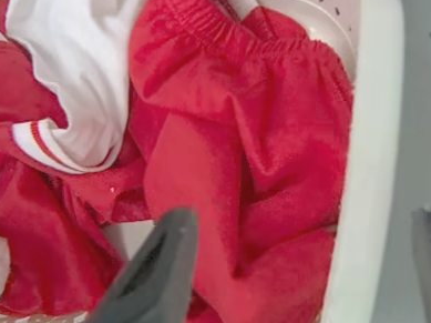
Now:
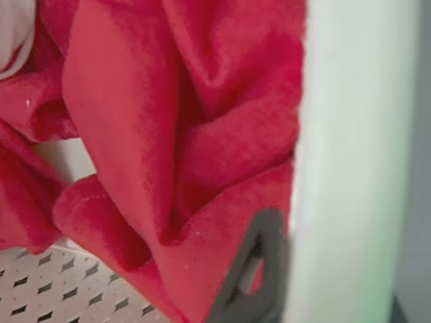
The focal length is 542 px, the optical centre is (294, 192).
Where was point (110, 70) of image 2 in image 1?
moved
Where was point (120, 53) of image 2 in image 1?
moved
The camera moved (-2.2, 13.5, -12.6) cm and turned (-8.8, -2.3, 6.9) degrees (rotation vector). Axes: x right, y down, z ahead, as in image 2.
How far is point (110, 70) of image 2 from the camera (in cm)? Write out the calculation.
Match in image 1: it moved, so can't triangulate
Estimated depth ≈ 17.6 cm
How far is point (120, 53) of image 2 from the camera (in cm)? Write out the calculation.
Match in image 1: it moved, so can't triangulate
Estimated depth ≈ 17.4 cm
